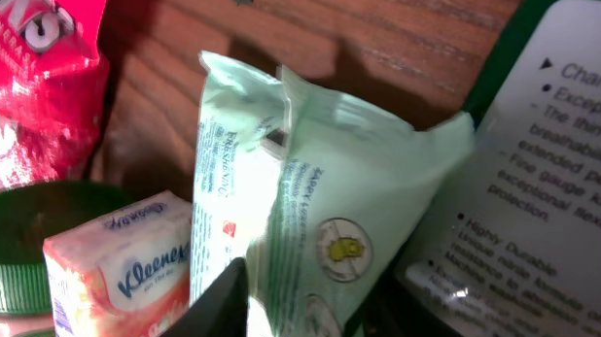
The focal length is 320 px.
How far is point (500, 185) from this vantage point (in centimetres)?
6.9

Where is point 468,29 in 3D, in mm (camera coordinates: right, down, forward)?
(38, -32, 71)

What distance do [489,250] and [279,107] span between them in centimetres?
6.2

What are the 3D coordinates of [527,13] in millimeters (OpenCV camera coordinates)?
(46, -32, 64)

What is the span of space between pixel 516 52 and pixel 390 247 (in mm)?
49

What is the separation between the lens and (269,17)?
97mm

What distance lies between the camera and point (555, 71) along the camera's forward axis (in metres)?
0.062

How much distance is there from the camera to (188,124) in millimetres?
128

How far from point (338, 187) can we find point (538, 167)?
4.1cm

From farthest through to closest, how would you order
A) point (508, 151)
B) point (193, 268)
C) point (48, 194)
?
1. point (48, 194)
2. point (193, 268)
3. point (508, 151)

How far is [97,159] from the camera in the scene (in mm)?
173

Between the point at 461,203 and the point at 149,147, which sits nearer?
the point at 461,203

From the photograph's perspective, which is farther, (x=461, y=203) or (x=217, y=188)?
(x=217, y=188)

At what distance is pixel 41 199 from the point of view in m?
0.140

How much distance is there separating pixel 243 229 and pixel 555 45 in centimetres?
8.2

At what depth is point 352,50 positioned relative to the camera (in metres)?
0.086

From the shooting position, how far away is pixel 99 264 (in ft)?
0.313

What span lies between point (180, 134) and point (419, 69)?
3.81 inches

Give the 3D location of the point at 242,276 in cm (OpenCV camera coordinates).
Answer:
(-1.6, 3.0, 8.6)

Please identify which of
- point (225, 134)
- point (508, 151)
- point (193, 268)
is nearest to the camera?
point (508, 151)

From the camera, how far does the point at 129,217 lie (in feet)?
0.382

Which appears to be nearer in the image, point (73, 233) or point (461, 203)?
point (461, 203)
